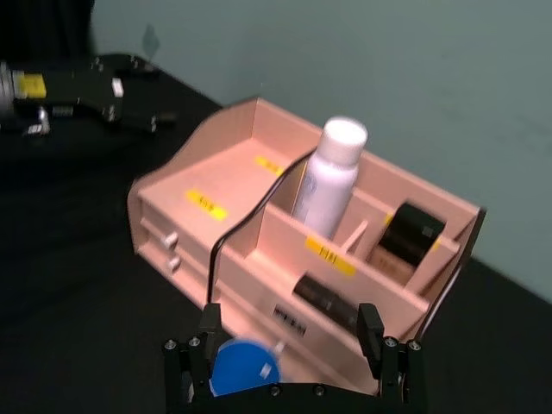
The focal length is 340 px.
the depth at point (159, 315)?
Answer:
32.3 cm.
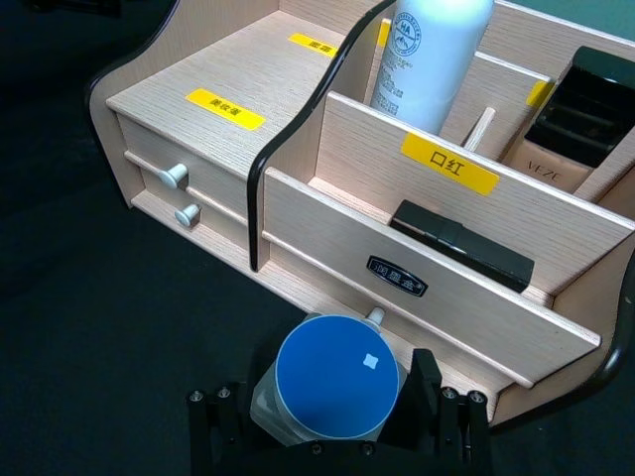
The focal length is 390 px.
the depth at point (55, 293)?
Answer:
23.2 cm.
